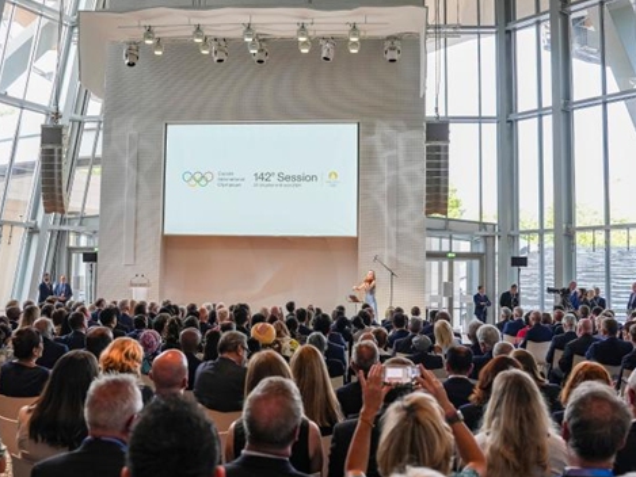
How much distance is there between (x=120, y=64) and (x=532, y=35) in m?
11.1

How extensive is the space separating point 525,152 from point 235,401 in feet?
57.8

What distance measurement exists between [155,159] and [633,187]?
1123 cm

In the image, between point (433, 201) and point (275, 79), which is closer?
point (433, 201)

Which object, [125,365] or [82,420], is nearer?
[82,420]

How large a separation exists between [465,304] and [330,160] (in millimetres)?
7121

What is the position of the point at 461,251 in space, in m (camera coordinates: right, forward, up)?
(4.03, 22.40, -0.37)

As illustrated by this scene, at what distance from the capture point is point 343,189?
683 inches

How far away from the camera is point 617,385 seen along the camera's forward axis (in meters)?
7.26

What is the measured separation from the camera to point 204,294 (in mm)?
18347

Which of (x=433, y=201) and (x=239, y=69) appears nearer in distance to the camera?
(x=433, y=201)

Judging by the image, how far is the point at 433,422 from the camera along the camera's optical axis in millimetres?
2606

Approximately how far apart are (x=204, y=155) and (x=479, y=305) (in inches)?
292

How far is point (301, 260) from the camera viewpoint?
18.3 metres

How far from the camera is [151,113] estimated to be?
18163mm

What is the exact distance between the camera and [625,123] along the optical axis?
63.6 feet

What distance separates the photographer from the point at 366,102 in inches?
714

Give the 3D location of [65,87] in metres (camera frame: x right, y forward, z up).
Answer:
(-6.87, 21.26, 4.11)

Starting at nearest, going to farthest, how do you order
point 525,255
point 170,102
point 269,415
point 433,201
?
point 269,415 < point 433,201 < point 170,102 < point 525,255

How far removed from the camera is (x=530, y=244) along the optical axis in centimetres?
2143

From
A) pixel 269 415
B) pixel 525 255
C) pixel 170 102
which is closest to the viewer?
pixel 269 415

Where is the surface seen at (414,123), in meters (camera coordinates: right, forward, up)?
(2.16, 18.03, 2.58)

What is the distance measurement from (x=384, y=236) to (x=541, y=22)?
8290mm
